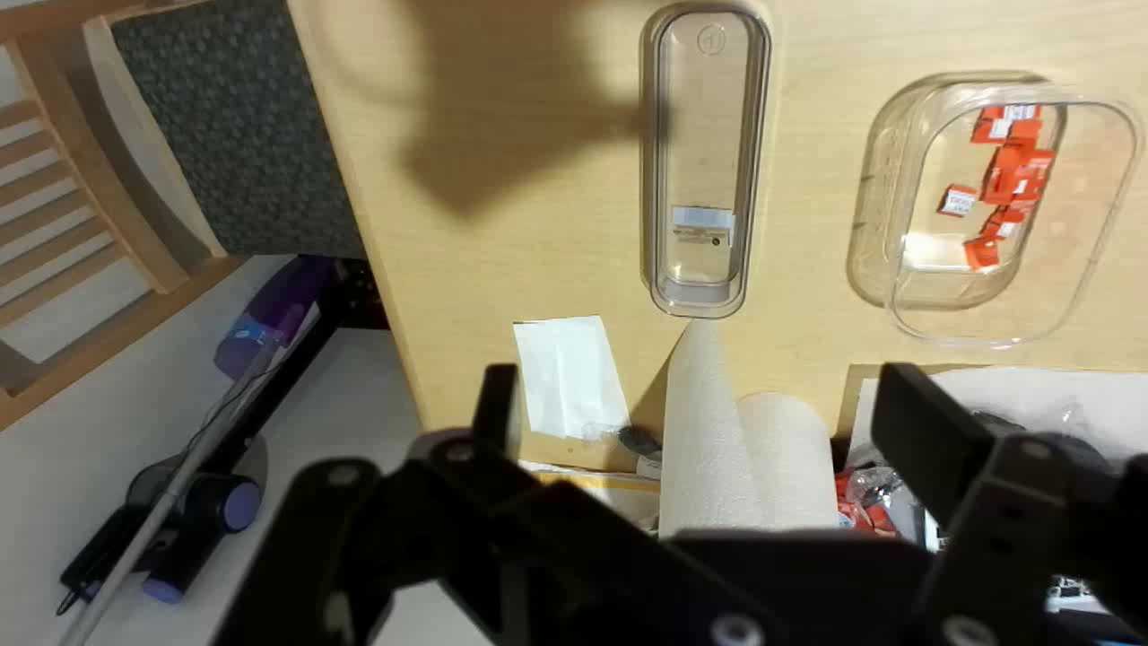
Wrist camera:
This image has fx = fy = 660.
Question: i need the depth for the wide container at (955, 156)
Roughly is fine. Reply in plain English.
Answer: 20 in, roughly.

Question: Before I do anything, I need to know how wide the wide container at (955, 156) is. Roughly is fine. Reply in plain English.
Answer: roughly 8 in

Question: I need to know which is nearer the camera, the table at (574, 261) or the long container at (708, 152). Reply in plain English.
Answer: That would be the long container.

